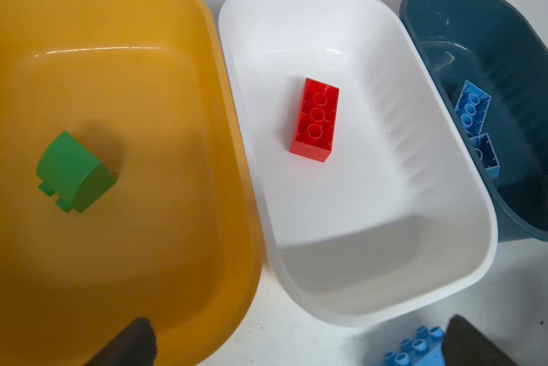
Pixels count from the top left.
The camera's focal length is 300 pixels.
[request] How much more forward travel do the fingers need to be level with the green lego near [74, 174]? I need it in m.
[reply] 0.101 m
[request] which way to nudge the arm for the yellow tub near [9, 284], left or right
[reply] left
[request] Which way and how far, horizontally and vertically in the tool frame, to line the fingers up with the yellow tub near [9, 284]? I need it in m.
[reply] left 0.169 m and down 0.054 m
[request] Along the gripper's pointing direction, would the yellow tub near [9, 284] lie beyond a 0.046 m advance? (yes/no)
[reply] yes
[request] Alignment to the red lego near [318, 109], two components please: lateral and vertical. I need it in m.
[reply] right 0.021 m and up 0.006 m
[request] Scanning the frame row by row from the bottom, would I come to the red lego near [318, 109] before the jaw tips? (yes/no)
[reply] no
